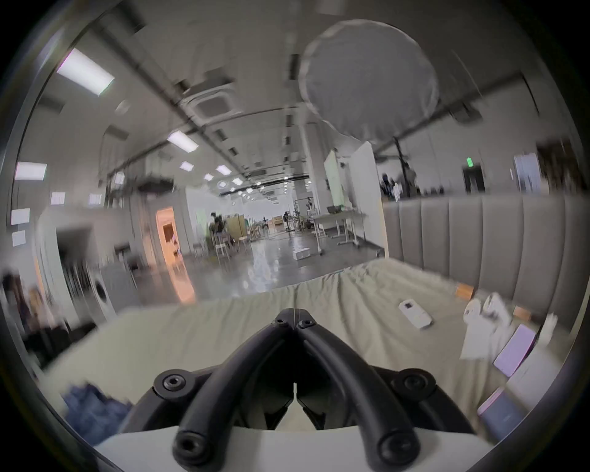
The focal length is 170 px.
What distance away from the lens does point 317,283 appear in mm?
891

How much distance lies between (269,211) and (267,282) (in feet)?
17.397

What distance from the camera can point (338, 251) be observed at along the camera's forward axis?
3252 millimetres

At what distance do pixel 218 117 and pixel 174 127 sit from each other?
6.793 feet

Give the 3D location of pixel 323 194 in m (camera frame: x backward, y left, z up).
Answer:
(-5.778, -0.949, 1.422)

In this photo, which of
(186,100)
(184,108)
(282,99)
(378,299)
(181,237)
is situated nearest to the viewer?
(378,299)

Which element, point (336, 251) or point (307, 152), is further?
point (307, 152)

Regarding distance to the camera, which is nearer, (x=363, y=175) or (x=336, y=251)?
(x=363, y=175)

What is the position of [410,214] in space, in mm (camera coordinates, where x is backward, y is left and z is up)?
(-722, -557, 106)

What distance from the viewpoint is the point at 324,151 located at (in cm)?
572.5

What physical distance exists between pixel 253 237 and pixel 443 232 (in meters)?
6.603

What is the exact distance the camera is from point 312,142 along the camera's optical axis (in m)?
5.667

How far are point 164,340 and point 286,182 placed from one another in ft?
24.409

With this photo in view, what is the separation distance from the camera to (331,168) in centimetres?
411.5

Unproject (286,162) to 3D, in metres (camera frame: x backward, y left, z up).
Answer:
(-7.527, 0.396, 3.375)

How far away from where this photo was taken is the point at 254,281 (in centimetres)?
260.2

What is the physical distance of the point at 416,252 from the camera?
71.8 centimetres

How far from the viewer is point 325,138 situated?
5699 millimetres

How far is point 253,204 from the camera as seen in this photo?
737.9 cm

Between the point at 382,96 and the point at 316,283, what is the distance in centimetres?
115.6

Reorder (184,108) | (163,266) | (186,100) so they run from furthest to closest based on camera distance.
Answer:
(163,266)
(184,108)
(186,100)

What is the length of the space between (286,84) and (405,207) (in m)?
4.745

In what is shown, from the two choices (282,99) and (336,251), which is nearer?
(336,251)
